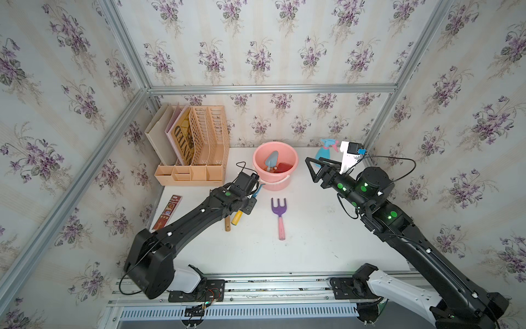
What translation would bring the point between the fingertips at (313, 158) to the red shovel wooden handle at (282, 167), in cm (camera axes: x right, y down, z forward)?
-6.7, 3.2, 36.4
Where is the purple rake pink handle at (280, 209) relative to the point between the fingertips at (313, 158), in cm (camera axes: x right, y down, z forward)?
-8.0, 23.3, 32.1
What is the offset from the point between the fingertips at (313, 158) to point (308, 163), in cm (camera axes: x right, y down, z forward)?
-2.3, 1.6, -3.7
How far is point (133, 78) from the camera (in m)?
0.880
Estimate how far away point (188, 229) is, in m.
0.467
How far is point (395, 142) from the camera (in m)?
1.026
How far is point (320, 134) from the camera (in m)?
1.210
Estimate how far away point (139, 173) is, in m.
0.929
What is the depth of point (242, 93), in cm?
102.7
